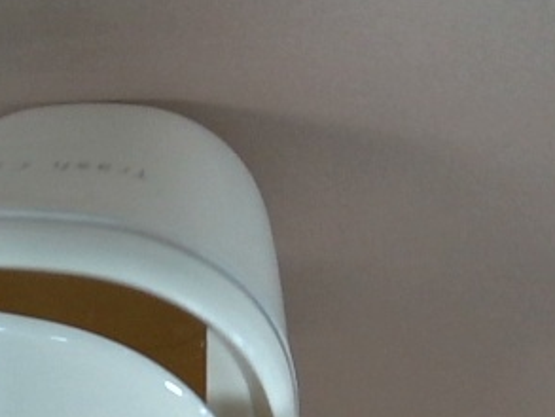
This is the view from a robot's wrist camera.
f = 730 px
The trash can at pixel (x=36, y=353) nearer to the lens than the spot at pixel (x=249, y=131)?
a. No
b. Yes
b
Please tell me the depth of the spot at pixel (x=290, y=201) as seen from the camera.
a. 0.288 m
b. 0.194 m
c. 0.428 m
a
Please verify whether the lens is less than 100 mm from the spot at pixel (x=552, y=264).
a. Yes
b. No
b
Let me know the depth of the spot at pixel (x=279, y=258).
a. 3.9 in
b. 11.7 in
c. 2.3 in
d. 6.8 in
b
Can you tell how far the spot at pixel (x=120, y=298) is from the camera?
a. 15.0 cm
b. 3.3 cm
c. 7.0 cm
a
